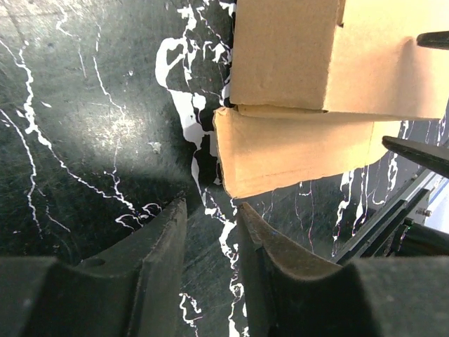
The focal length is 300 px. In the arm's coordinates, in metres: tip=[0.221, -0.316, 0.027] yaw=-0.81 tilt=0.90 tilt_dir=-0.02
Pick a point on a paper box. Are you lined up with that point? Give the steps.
Paper box: at (330, 62)
Spot straight below the gripper: (195, 200)
Error right in the image ~ 0.022 m
Error up in the image ~ 0.066 m
Image right, in the arm's axes = (cos(yaw), sin(yaw)) = (cos(-0.81), sin(-0.81)) = (0.689, -0.724)
Image up, in the arm's axes = (-sin(yaw), cos(yaw)) = (0.724, 0.689)
Move = error right * image right + error up * image up = 0.022 * (0.689, -0.724) + 0.066 * (0.724, 0.689) = (0.063, 0.030) m
Goal = tip + move = (0.221, -0.316) + (0.063, 0.030) = (0.284, -0.286) m
Distance to move = sqrt(0.063**2 + 0.030**2) = 0.070 m
Lined up (within 0.02 m)? 0.070 >= 0.02, so no
